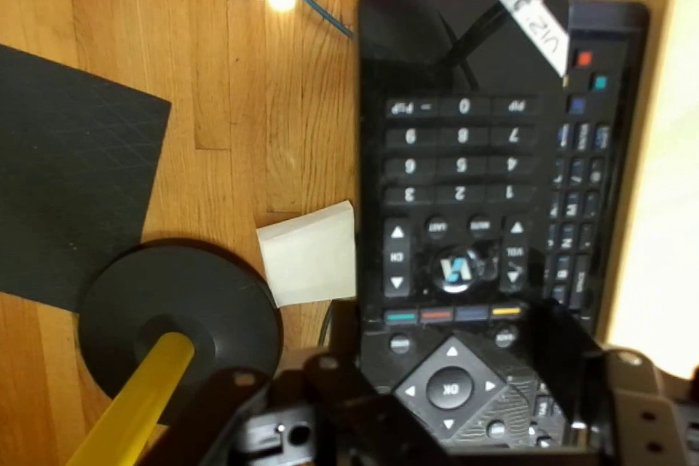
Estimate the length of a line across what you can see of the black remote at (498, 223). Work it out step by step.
Actual size: about 7.7 cm
Edge pixels: (360, 223), (614, 224)
Apparent size = sqrt((614 - 360)^2 + (224 - 223)^2) = 254 px
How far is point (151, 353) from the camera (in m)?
0.844
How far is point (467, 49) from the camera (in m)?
0.136
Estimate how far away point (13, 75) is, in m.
0.833
